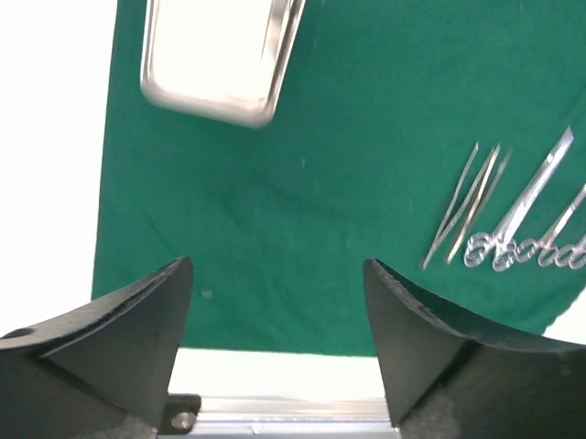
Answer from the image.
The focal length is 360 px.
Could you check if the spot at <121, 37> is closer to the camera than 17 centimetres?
No

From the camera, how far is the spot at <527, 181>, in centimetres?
Roughly 36.7 centimetres

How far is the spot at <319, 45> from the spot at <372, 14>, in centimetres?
Roughly 4.3 centimetres

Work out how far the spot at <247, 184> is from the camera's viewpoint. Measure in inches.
Roughly 11.8 inches

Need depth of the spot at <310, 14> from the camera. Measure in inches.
Roughly 9.7 inches

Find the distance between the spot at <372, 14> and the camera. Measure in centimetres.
Roughly 25.5 centimetres

